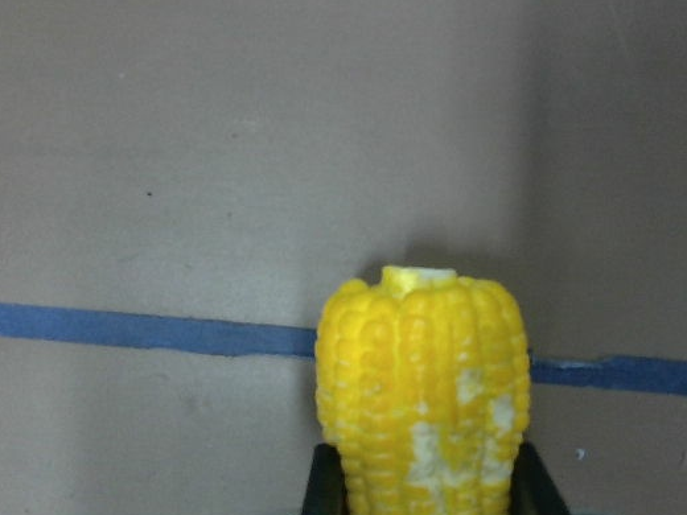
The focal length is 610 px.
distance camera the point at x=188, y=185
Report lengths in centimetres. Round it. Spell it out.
seventeen centimetres

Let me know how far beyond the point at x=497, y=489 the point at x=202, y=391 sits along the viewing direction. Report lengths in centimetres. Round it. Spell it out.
five centimetres

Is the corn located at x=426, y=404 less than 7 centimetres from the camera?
no

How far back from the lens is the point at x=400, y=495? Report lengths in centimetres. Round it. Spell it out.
thirteen centimetres

